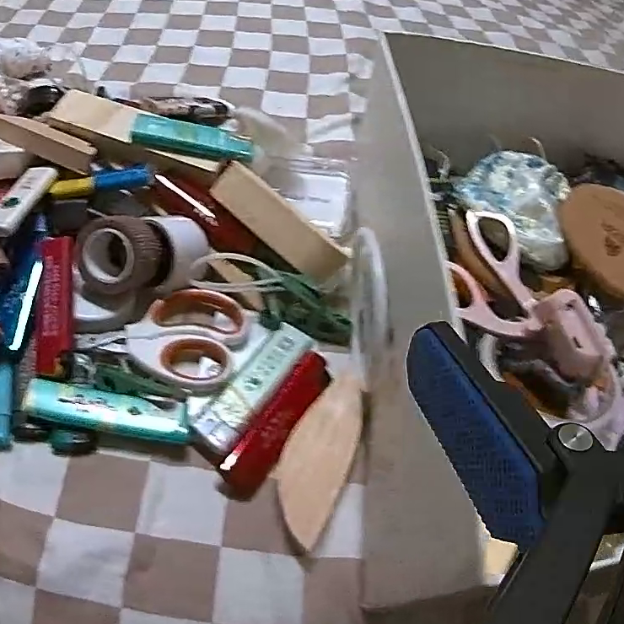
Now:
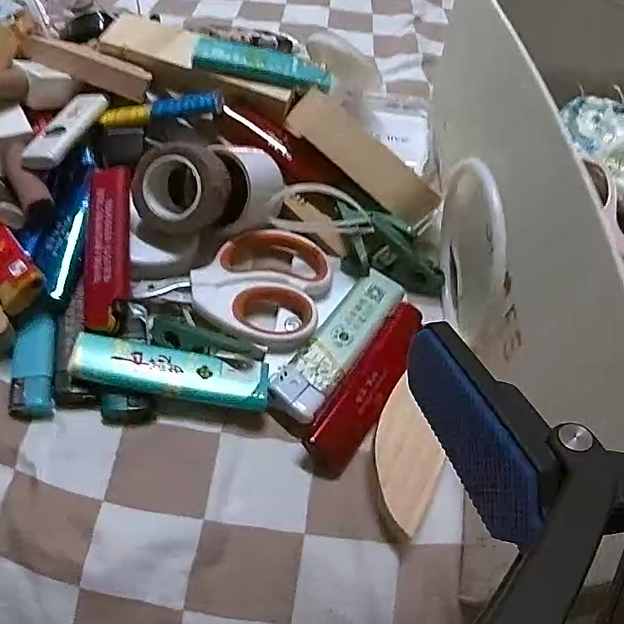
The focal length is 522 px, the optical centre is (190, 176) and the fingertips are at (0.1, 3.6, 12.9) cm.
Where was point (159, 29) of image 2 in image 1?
[103, 105]
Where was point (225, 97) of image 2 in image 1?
[159, 169]
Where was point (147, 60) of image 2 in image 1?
[91, 134]
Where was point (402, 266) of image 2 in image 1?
[312, 320]
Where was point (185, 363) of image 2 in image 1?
[119, 404]
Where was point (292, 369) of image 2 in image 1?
[209, 409]
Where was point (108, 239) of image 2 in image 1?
[55, 300]
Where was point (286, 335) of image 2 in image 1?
[206, 380]
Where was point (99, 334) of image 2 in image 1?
[49, 379]
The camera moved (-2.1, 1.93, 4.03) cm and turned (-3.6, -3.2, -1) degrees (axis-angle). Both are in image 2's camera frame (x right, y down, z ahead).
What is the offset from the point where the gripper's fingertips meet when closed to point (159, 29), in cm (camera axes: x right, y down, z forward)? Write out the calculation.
Same point in image 1: (103, 105)
Lens distortion: too large to triangulate
Estimated depth ≈ 32.2 cm
Right of the camera ≈ -1.9 cm
Down from the camera ≈ -9.4 cm
From the fingertips = (right, down, depth) − fingertips = (-1.9, -9.4, 32.2) − (0.1, 3.6, 12.9) = (-2.0, -13.0, 19.3) cm
Would closing now pinch that exact spot? no
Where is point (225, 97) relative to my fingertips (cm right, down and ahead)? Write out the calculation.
Same point in image 1: (159, 169)
Lens distortion: small
Corrected for the turn = (159, 169) rotated by (3.6, 3.2, 1) degrees = (189, 136)
Parallax in y = 136 − 97 = 39 px
Pixels from centre = 136 − 176 = -40 px
Depth = (focal length × move down − pixels from centre × move ahead) / parallax = (522 × 1.93 − (-40) × 4.03) / 39 = (1007.46 − (-161.2)) / 39 = 1168.66 / 39 = 30.0 cm
Right of the camera = (x − centre x) × depth / focal length = (225 − 190) × 30.0 / 522 = 2.0 cm
Down from the camera = (y − centre y) × depth / focal length = (97 − 176) × 30.0 / 522 = -4.5 cm
From the fingertips = (right, down, depth) − fingertips = (2.0, -4.5, 30.0) − (0.1, 3.6, 12.9) = (1.9, -8.1, 17.1) cm
Would closing now pinch that exact spot? no
